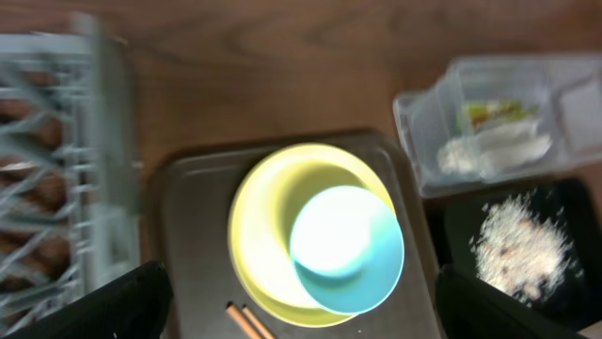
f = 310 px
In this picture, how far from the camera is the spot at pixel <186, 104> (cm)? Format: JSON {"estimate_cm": 32.6}
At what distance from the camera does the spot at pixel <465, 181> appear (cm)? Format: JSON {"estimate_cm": 40.1}
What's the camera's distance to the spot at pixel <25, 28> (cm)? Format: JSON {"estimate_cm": 29.4}
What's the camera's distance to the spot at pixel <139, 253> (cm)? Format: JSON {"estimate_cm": 27.6}
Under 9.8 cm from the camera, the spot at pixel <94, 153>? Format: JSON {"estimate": false}
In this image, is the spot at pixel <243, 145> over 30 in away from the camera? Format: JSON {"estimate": false}
